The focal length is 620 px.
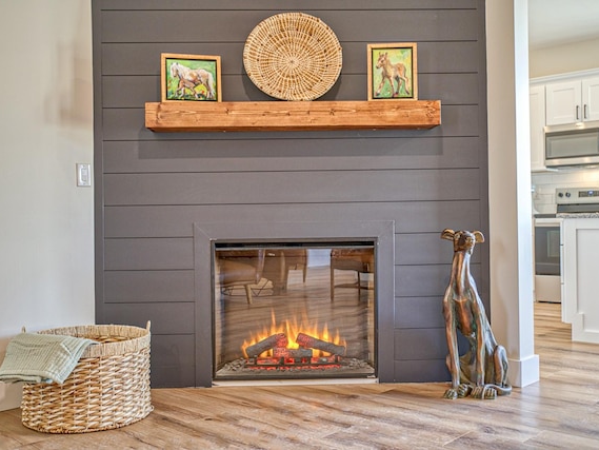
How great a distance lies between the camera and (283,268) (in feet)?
10.1

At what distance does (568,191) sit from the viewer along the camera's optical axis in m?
6.23

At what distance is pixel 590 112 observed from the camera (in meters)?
5.88

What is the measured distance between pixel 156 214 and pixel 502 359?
1.75 metres

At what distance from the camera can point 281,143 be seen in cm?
301

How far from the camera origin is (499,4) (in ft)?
9.80

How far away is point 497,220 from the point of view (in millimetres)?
3017

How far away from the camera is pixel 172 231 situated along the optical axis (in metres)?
2.99

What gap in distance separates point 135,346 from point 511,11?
7.54ft

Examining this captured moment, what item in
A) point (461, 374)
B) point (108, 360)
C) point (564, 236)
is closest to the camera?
point (108, 360)

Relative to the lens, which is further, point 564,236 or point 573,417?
point 564,236

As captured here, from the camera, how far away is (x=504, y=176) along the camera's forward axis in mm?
2988

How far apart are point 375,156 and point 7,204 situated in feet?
5.56

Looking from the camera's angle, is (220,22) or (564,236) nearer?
(220,22)

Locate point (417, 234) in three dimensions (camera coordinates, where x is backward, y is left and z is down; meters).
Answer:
(-3.04, -0.58, 0.05)

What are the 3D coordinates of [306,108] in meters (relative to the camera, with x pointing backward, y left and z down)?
(-2.85, -0.03, -0.54)

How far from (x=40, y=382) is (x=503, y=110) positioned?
2348 millimetres

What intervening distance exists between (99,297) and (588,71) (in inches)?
198

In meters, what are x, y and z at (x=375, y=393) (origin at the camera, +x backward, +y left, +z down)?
(-2.85, -0.35, 0.77)

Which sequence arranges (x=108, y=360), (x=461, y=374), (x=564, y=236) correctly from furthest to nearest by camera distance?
(x=564, y=236), (x=461, y=374), (x=108, y=360)

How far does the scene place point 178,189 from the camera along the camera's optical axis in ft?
9.81

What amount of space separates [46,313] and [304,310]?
122 cm

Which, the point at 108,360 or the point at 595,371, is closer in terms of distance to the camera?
the point at 108,360
